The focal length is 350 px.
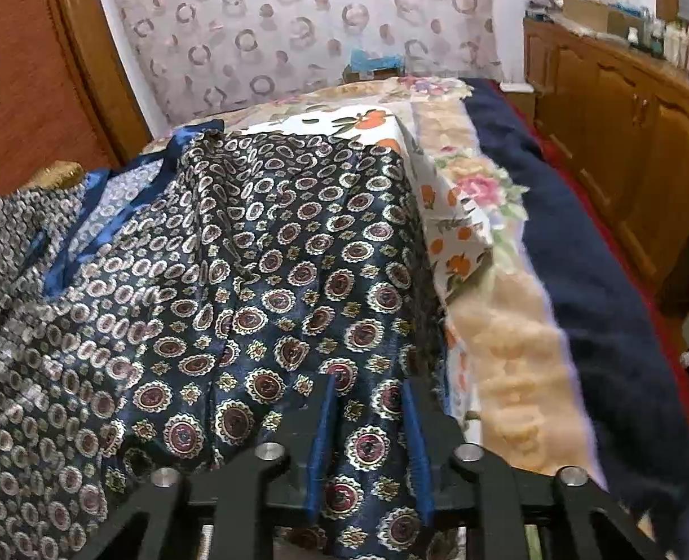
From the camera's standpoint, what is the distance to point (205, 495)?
0.210 ft

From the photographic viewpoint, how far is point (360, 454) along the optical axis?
101 millimetres

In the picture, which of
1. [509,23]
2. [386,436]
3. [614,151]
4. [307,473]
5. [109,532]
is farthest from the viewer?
[509,23]

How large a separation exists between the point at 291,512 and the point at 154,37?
2404mm

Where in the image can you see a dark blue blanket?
(586, 275)

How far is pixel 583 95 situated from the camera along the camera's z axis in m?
1.024

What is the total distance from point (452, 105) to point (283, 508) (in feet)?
4.047

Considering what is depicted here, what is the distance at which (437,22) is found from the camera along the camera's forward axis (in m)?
1.538

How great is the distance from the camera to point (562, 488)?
5.8cm

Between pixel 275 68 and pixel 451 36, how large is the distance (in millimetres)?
1005

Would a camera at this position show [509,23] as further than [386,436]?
Yes

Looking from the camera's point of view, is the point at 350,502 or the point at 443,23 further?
the point at 443,23

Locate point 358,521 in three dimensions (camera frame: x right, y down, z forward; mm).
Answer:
(3, 72, 89)

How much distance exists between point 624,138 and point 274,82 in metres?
1.770

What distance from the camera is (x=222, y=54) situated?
166.8 cm

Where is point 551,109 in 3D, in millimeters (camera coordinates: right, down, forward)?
(932, -803, 1294)

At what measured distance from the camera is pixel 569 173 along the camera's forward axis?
1250 mm

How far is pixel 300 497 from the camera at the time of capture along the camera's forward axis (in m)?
0.064
